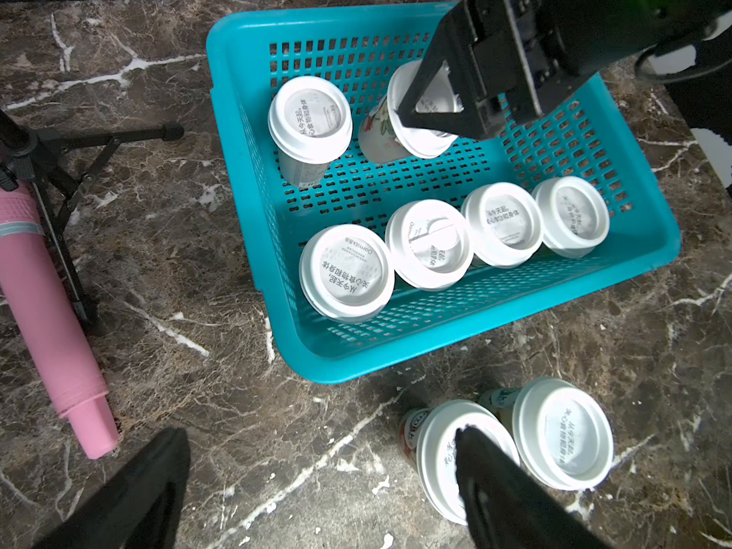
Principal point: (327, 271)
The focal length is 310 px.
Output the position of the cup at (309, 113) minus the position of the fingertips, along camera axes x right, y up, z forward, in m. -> (-0.010, 0.170, 0.162)
